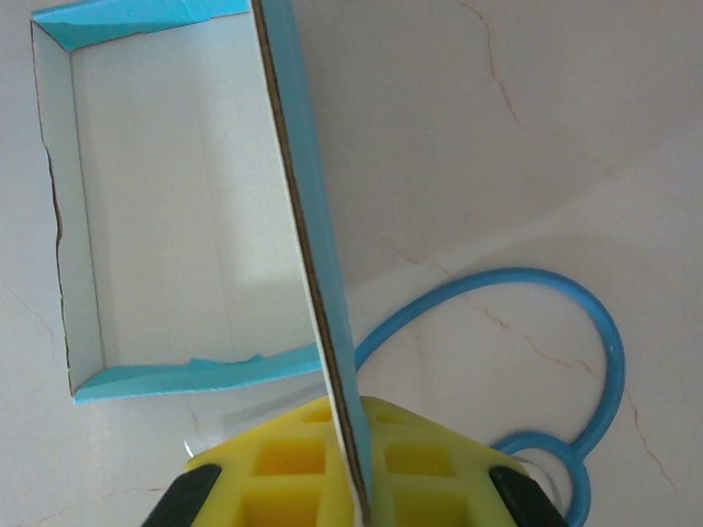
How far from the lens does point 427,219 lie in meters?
0.252

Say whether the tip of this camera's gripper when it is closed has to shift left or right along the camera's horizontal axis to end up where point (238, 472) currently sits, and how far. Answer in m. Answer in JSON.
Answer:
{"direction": "left", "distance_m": 0.017}

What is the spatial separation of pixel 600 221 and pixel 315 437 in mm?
251

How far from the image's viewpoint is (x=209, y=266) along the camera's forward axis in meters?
0.241

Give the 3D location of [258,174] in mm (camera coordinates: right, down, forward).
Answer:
(-52, -51, 247)

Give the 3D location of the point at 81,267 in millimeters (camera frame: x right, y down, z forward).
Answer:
(-146, 2, 234)

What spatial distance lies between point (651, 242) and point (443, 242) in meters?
0.130

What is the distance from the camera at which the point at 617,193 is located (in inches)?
10.31

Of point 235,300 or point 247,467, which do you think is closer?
point 247,467

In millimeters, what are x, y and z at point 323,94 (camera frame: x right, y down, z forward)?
(-15, -99, 253)

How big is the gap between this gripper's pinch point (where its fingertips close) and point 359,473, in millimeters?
33

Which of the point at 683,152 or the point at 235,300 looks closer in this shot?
the point at 235,300

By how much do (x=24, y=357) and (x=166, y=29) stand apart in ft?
0.658

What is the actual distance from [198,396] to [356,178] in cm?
15.1

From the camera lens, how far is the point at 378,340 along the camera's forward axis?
0.241 meters

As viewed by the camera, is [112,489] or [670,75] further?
[670,75]

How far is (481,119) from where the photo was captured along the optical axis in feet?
0.851

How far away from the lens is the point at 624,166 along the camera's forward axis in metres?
0.264

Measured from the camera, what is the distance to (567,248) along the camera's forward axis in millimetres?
257

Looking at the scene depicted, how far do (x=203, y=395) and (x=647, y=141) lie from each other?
30.6 centimetres

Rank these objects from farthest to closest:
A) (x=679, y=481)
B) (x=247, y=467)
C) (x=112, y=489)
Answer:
(x=679, y=481) → (x=112, y=489) → (x=247, y=467)

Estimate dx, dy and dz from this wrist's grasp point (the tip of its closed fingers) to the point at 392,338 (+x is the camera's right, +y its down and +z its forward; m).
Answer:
(0.023, 0.009, 0.152)

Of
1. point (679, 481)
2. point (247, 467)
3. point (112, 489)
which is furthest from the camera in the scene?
point (679, 481)

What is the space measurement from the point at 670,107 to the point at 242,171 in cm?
26.8

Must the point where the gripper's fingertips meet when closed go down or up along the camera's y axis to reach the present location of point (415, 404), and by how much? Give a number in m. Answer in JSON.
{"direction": "down", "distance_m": 0.046}

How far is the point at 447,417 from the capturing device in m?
0.245

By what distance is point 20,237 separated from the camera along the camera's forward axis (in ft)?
0.772
